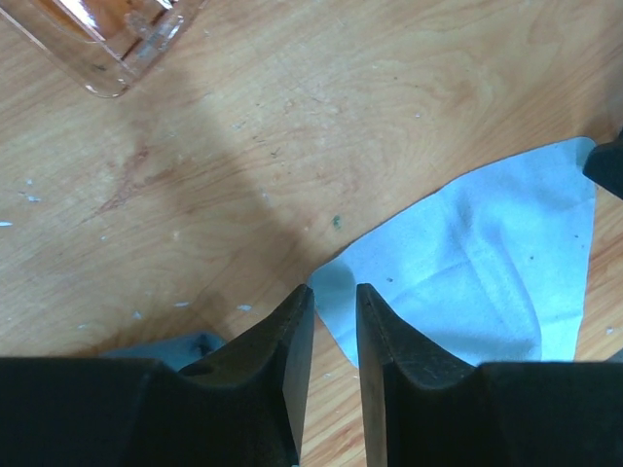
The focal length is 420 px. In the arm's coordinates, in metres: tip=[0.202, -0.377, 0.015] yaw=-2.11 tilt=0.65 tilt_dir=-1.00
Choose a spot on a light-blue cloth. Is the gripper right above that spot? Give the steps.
Light-blue cloth: at (473, 263)
Spot straight below the gripper: (327, 284)
Gap right in the image ≈ 0.060 m
Gap up in the image ≈ 0.002 m
Image right, in the arm's axes = (cos(yaw), sin(yaw)) = (cos(-2.11), sin(-2.11)) = (-0.513, -0.858)
Image up, in the arm's axes = (-sin(yaw), cos(yaw)) = (0.858, -0.513)
Move = gap right × image right + gap up × image up = 0.060 × (-0.513, -0.858) + 0.002 × (0.858, -0.513) = (-0.029, -0.053) m
Goal = tip + move = (0.202, -0.377) + (-0.029, -0.053) = (0.173, -0.430) m
Length of the move = √((-0.029)² + (-0.053)²) = 0.060 m
Lined up (within 0.02 m)? 0.060 ≥ 0.02, so no
